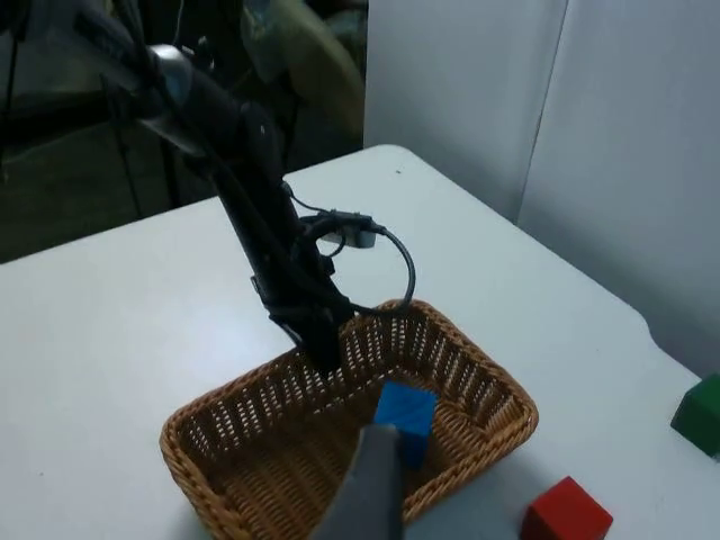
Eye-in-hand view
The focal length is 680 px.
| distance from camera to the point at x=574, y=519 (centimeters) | 56 |
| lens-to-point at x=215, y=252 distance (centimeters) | 88 |
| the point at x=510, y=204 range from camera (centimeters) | 103 |
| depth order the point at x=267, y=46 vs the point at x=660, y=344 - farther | point at x=267, y=46 |
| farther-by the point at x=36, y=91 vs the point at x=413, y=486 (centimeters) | 191 |
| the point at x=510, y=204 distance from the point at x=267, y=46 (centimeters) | 130 |
